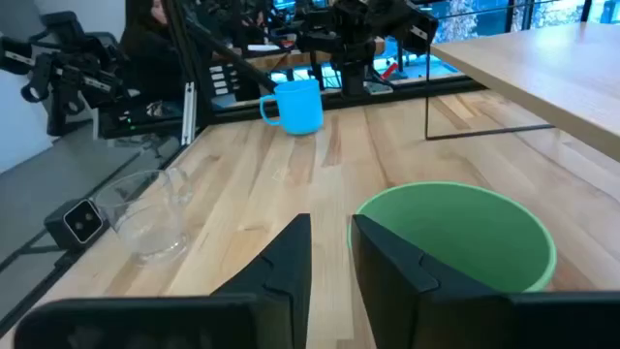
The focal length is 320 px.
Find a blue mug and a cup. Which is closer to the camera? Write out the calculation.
Blue mug: pixel (297, 93), depth ≈ 56.3 cm
Cup: pixel (140, 204), depth ≈ 31.2 cm
Compare the depths: 31.2 < 56.3
Closer: cup
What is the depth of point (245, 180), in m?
0.49
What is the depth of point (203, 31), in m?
0.69
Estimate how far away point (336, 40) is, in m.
0.65
